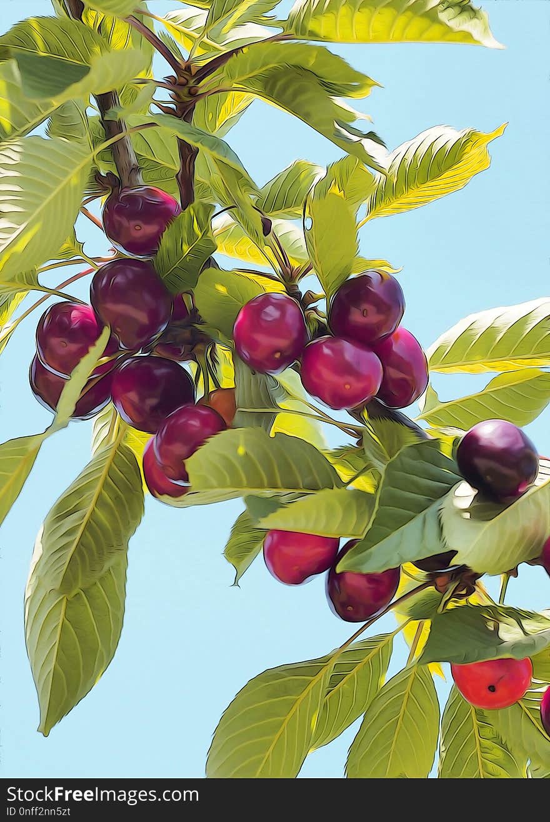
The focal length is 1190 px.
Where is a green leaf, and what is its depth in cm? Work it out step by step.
Pixel: (70, 636)
Endpoints: (44, 735), (117, 556)
Size in the image = √((117 - 44)² + (735 - 556)²) = 193 px
Actual size ≈ 5.6 cm
Depth = focal length · actual size / size in the image = 1190 · 5.6 / 193 = 34.5 cm
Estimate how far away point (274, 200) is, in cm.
40.8
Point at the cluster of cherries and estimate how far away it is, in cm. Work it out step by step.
Pixel: (344, 349)
Endpoints: (235, 326), (426, 360)
Size in the image = √((426 - 235)² + (360 - 326)²) = 194 px
Actual size ≈ 5.2 cm
Depth = focal length · actual size / size in the image = 1190 · 5.2 / 194 = 31.9 cm
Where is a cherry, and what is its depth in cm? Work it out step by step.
Pixel: (130, 300)
Endpoints: (109, 262), (152, 340)
Size in the image = √((152 - 109)² + (340 - 262)²) = 89 px
Actual size ≈ 2.4 cm
Depth = focal length · actual size / size in the image = 1190 · 2.4 / 89 = 32.1 cm
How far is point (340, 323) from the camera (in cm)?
32.5
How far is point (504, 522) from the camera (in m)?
0.286
